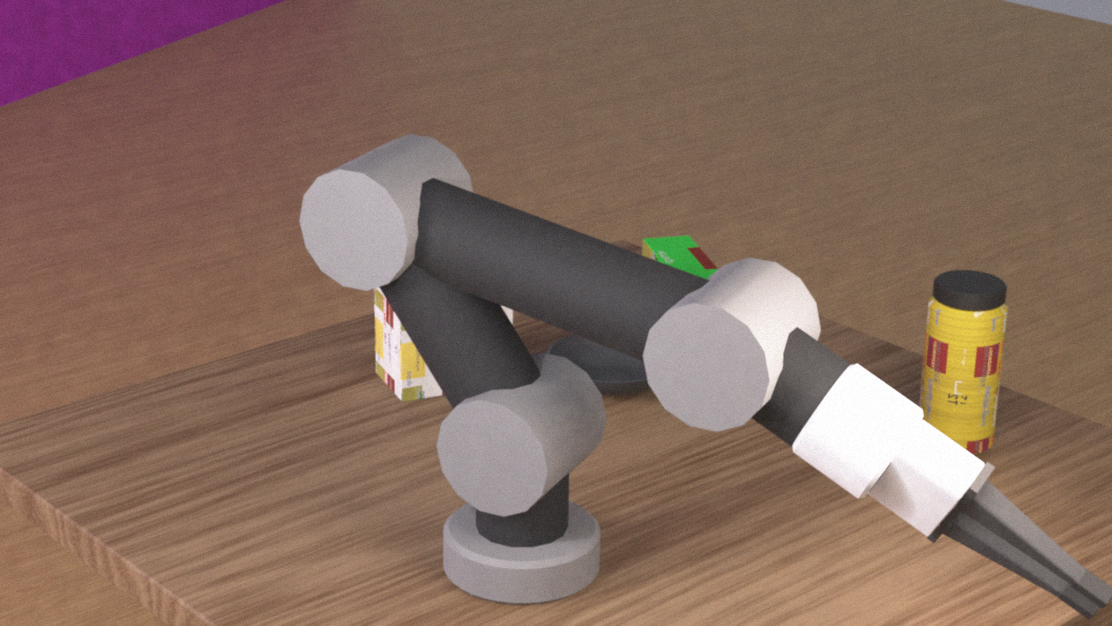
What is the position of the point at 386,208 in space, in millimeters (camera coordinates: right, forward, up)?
(-114, 1340, 70)

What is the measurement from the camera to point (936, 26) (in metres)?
6.34

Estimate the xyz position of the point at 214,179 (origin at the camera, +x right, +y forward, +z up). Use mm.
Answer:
(-821, 4797, 322)

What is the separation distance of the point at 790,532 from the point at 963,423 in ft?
0.66

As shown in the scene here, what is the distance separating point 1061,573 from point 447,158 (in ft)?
1.65

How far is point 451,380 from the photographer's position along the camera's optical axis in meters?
1.38

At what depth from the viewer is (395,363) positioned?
1.72 metres

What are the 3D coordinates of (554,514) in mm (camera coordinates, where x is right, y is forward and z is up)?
(-1, 1406, -142)

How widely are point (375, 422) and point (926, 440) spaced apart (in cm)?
58.2

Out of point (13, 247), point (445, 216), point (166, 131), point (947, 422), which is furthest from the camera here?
point (166, 131)

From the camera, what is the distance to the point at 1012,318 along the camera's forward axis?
4046mm

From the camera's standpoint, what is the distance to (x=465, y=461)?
1380mm

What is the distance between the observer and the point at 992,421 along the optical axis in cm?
162.5

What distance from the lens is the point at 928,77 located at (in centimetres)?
576.7

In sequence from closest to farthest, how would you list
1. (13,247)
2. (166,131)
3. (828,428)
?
1. (828,428)
2. (13,247)
3. (166,131)

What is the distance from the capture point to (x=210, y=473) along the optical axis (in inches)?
62.26

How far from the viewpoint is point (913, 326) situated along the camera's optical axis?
4.00 meters

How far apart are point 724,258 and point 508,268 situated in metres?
3.04

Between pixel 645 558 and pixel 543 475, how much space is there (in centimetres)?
15.1

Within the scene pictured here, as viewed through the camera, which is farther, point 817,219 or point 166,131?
point 166,131

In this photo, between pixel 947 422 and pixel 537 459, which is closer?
pixel 537 459

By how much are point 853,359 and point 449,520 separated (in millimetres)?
523

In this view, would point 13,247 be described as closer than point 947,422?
No
